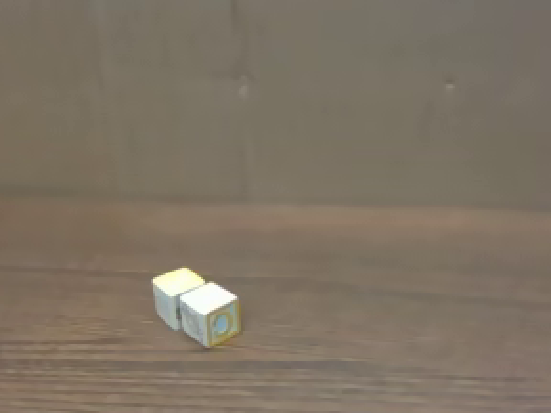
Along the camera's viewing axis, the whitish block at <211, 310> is 41.7 centimetres out.
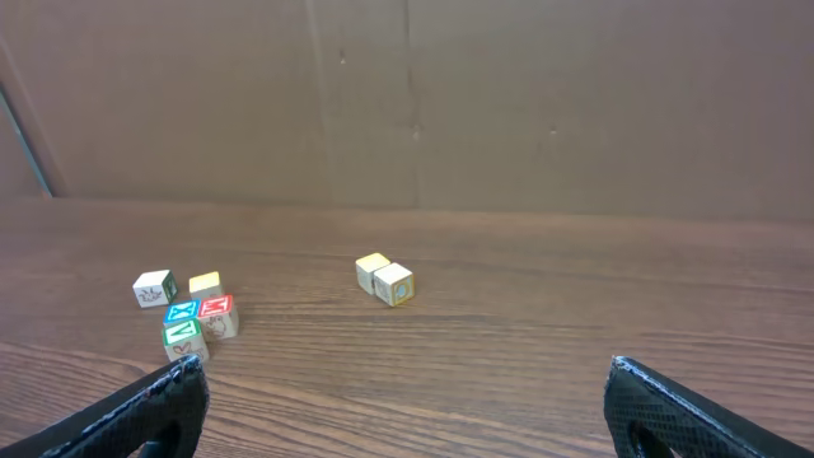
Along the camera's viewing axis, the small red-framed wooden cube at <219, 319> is 39.1 centimetres out.
